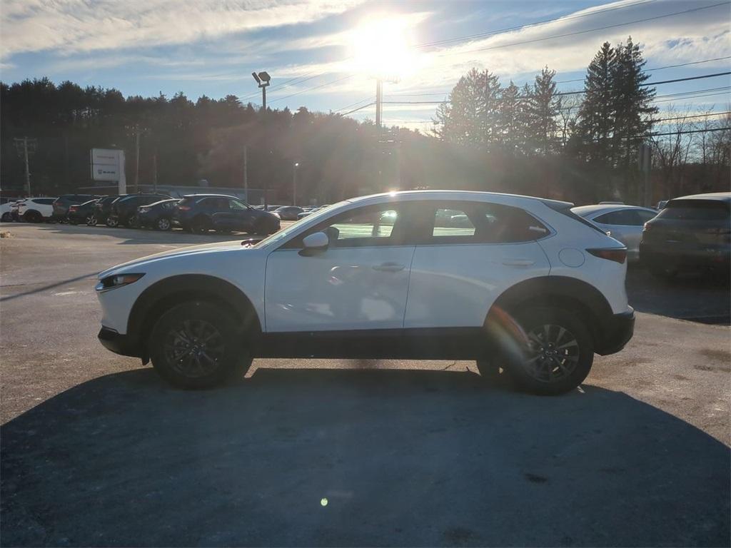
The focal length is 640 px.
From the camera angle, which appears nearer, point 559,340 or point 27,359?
point 559,340

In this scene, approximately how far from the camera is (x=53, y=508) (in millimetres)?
3314

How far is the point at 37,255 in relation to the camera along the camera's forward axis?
52.3ft

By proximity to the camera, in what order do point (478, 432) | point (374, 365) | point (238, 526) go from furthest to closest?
point (374, 365)
point (478, 432)
point (238, 526)

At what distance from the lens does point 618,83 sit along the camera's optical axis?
189ft

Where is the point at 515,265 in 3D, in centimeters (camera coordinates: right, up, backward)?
(122, 7, -521)

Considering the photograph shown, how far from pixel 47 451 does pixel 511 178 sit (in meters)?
55.5

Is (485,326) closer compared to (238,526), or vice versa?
(238,526)

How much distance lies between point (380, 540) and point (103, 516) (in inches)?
55.3

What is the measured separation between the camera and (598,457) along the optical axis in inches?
160

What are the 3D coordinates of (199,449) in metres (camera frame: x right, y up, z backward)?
(-1.06, -1.12, -4.11)

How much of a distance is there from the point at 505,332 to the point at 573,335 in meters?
0.56

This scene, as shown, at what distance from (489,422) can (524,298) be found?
110 centimetres

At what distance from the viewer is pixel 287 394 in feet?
17.4

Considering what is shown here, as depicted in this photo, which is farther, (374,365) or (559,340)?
(374,365)

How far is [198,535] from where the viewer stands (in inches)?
120

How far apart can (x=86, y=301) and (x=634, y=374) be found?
751cm

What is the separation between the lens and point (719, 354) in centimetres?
689

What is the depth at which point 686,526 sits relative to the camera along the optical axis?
3.21 metres

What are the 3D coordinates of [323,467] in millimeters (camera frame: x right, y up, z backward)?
(-251, -1160, -3848)

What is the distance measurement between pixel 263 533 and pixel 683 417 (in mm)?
3371

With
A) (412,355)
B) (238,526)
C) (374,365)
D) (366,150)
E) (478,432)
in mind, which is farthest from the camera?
(366,150)

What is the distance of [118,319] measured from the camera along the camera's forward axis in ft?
17.3
